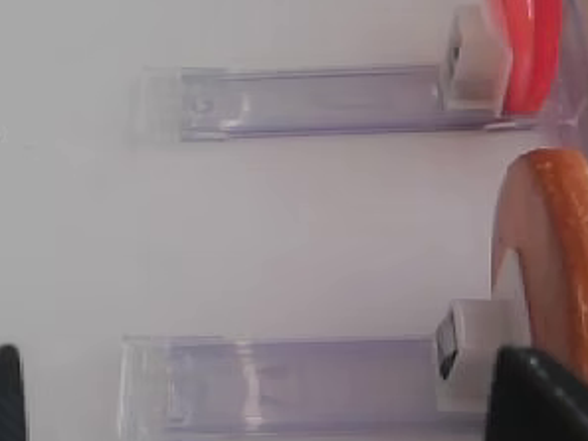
Check whether the distance from the camera to the spot at pixel (x=551, y=414) is below 20 cm. (yes/no)
yes
Check whether the distance from the camera to the spot at pixel (x=549, y=32) is below 70 cm. (yes/no)
yes
Check whether the distance from the camera to the spot at pixel (x=361, y=169) is below 82 cm. (yes/no)
yes
Check whether the distance from the camera to the spot at pixel (x=361, y=129) is below 20 cm. (yes/no)
no
Check whether the distance from the camera to the spot at pixel (x=234, y=115) is below 70 cm. (yes/no)
yes
Check whether the distance from the camera to the spot at pixel (x=365, y=76) is below 20 cm. (yes/no)
no
how far away is the spot at pixel (x=551, y=414) from the spot at pixel (x=234, y=115)
[centimetres] Digits only.
31.0
